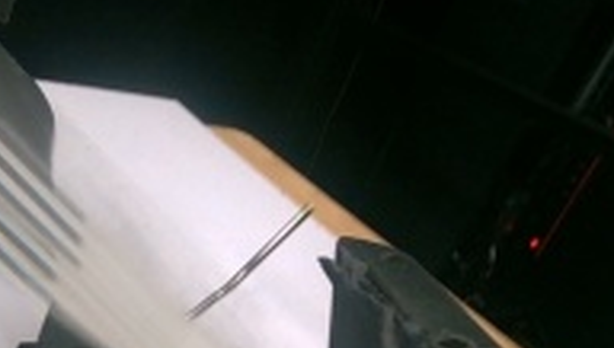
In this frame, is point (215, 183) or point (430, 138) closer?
point (215, 183)

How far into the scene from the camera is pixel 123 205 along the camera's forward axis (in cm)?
45.2

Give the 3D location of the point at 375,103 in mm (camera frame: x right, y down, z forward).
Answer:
(153, -162, 1737)

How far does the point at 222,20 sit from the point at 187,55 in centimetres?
9.4

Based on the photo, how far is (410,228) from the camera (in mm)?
1776

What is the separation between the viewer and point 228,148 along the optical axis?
65.5 centimetres

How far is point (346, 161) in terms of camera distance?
1782mm

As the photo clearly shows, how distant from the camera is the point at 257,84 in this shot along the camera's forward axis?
1484 millimetres

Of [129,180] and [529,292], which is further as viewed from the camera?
[529,292]

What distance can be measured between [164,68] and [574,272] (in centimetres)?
124.9

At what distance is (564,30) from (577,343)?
0.803 metres

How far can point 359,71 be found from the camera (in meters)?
1.723

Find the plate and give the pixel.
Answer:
[135,304]

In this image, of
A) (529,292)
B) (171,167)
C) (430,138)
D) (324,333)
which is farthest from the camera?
(529,292)

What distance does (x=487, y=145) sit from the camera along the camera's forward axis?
169.2 cm

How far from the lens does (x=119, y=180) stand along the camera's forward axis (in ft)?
1.593

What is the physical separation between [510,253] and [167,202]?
1.733m

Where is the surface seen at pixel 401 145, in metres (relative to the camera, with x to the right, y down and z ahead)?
(0.215, -0.064, 1.752)
